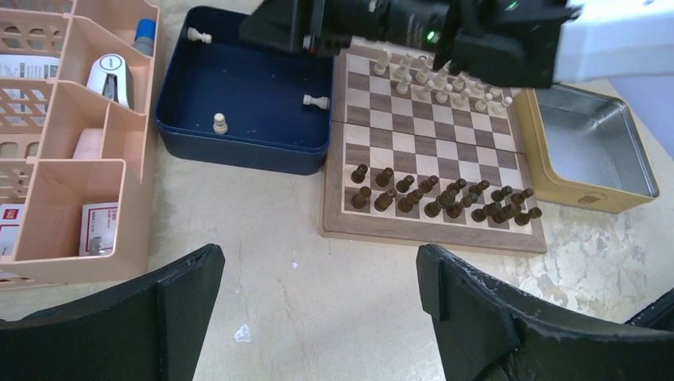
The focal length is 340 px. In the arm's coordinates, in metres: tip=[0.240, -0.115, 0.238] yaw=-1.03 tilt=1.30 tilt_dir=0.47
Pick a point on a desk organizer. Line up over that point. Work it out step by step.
Desk organizer: pixel (73, 31)
Spot straight below the gripper: (282, 316)
Offset right in the image ≈ -0.226 m
Offset up in the image ≈ 0.242 m
Image right, in the arm's axes = (cos(yaw), sin(yaw)) = (cos(-1.03), sin(-1.03)) = (0.515, -0.857)
Image up, in the arm's axes = (-sin(yaw), cos(yaw)) = (0.857, 0.515)
Move = offset right × image right + offset up × image up = -0.226 × (0.515, -0.857) + 0.242 × (0.857, 0.515) = (0.091, 0.318) m
New position = tip + move = (0.240, -0.115) + (0.091, 0.318) = (0.331, 0.203) m
Length of the move = √(0.091² + 0.318²) = 0.331 m
Already lined up (within 0.02 m)? 0.331 ≥ 0.02, so no
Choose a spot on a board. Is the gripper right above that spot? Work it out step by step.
Board: pixel (427, 138)
Spot straight below the gripper: (282, 316)
Offset right in the image ≈ 0.171 m
Offset up in the image ≈ 0.225 m
Image right, in the arm's axes = (cos(yaw), sin(yaw)) = (cos(-1.03), sin(-1.03)) = (0.515, -0.857)
Image up, in the arm's axes = (-sin(yaw), cos(yaw)) = (0.857, 0.515)
Move = offset right × image right + offset up × image up = 0.171 × (0.515, -0.857) + 0.225 × (0.857, 0.515) = (0.281, -0.031) m
New position = tip + move = (0.240, -0.115) + (0.281, -0.031) = (0.521, -0.146) m
Length of the move = √(0.281² + (-0.031)²) = 0.283 m
Lined up (within 0.02 m)? 0.283 ≥ 0.02, so no
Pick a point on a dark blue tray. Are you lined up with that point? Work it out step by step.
Dark blue tray: pixel (234, 78)
Spot straight below the gripper: (282, 316)
Offset right in the image ≈ -0.086 m
Offset up in the image ≈ 0.293 m
Image right, in the arm's axes = (cos(yaw), sin(yaw)) = (cos(-1.03), sin(-1.03)) = (0.515, -0.857)
Image up, in the arm's axes = (-sin(yaw), cos(yaw)) = (0.857, 0.515)
Move = offset right × image right + offset up × image up = -0.086 × (0.515, -0.857) + 0.293 × (0.857, 0.515) = (0.207, 0.225) m
New position = tip + move = (0.240, -0.115) + (0.207, 0.225) = (0.447, 0.110) m
Length of the move = √(0.207² + 0.225²) = 0.306 m
Lined up (within 0.02 m)? 0.306 ≥ 0.02, so no
